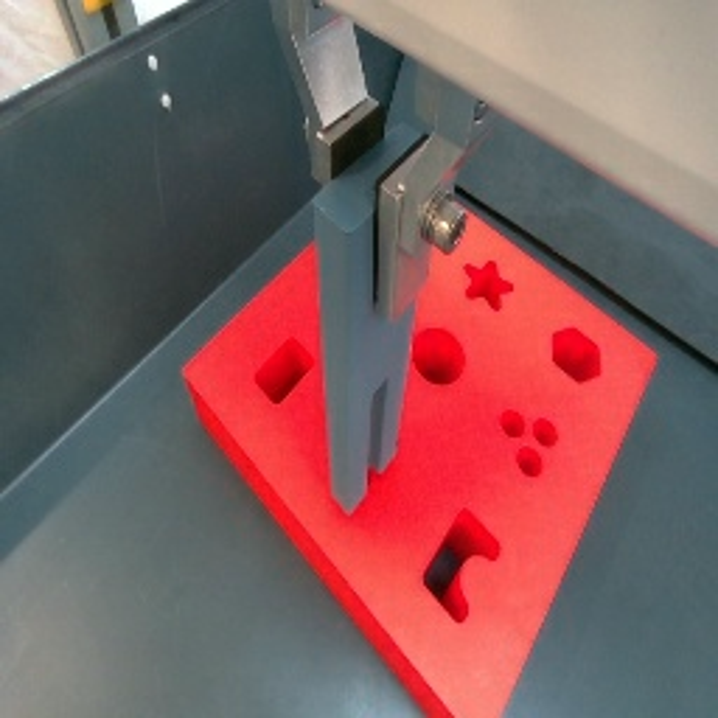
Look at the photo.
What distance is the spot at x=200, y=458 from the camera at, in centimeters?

30.4

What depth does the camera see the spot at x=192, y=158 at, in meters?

0.320

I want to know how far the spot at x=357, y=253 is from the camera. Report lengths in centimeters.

12.2

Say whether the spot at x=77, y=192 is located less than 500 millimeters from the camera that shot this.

Yes.

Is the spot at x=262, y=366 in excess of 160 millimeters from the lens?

Yes.

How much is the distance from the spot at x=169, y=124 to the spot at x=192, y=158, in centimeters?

2.4

